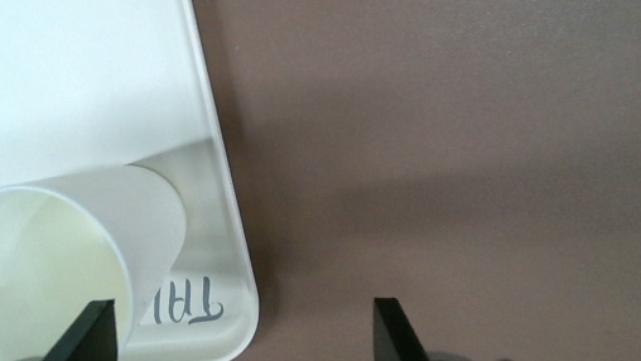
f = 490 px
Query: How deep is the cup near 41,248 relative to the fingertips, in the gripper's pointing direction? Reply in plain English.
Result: The gripper's remaining advance to be level with the cup near 41,248 is 66 millimetres.
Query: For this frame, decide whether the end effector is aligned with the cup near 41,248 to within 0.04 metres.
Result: no
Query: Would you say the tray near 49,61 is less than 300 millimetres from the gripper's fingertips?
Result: yes
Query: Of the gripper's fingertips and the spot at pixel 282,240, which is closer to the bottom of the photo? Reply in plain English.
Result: The gripper's fingertips are closer to the bottom edge than the spot at pixel 282,240.
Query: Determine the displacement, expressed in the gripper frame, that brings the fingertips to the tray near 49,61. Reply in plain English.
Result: Measured from the fingertips in the end effector's frame, the tray near 49,61 lies 103 millimetres left, 86 millimetres up and 96 millimetres forward.
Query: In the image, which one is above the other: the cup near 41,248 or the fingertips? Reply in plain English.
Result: In the image, the cup near 41,248 is above the fingertips.
